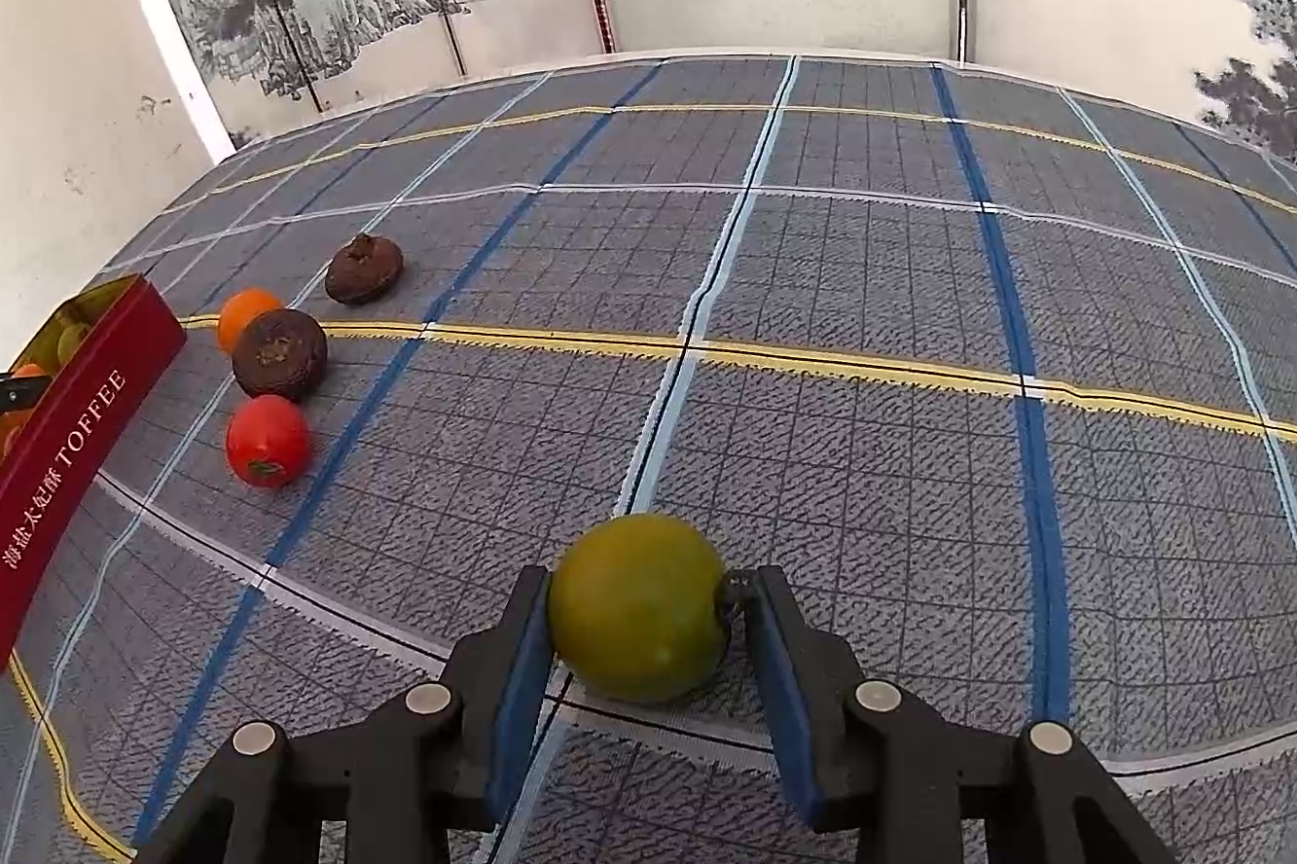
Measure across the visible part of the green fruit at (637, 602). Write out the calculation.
True span: about 3.7 cm
Endpoints: (633, 512), (642, 705)
Apparent span = sqrt((642 - 633)^2 + (705 - 512)^2) = 193 px
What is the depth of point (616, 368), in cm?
18.5
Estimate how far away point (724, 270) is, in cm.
21.0
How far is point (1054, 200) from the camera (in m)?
0.22
